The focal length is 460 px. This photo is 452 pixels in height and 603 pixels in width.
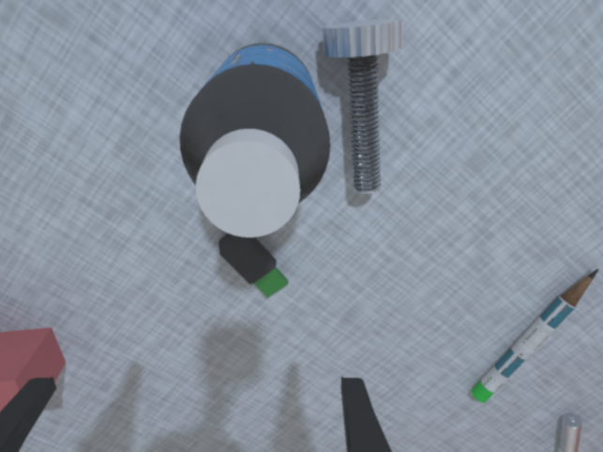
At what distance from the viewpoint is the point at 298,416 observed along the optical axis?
0.37 m

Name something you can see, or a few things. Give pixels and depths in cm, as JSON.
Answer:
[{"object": "marker", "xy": [530, 340], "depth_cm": 33.1}, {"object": "plug", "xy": [252, 263], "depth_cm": 29.2}, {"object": "bottle", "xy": [253, 152], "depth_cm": 12.8}, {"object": "bolt", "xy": [364, 88], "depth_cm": 23.3}, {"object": "battery", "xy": [570, 433], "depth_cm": 37.5}]

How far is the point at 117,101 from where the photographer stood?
0.840 ft

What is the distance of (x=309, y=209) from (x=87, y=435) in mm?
267

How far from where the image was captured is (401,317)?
33.2 centimetres

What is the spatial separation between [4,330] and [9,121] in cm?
15.3

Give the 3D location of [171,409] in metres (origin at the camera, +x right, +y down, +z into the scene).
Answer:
(-0.102, 0.144, 0.364)

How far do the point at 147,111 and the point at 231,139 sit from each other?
0.15 m

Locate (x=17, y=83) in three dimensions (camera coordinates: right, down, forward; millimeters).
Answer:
(-154, -77, 250)

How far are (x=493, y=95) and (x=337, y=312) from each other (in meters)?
0.17

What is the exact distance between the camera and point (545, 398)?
1.228 ft

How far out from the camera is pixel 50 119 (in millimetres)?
259

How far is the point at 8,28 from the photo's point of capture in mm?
238

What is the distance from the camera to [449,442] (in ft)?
1.29

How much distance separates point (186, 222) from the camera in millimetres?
291
